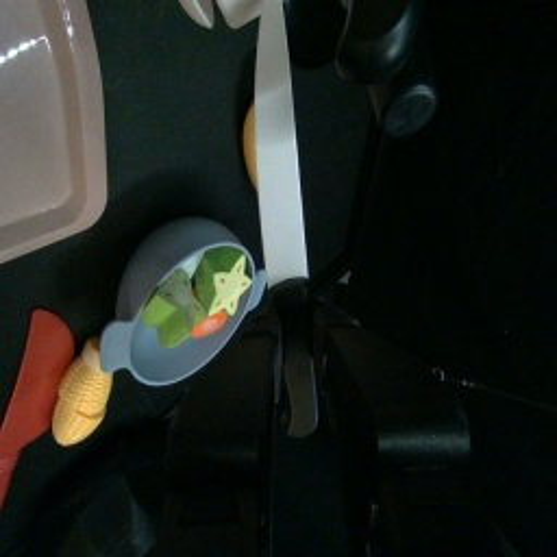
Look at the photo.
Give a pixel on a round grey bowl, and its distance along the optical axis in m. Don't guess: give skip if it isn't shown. column 183, row 310, 0.25 meters
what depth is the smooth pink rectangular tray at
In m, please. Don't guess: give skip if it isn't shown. 0.19 meters
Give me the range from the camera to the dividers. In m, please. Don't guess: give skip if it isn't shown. skip
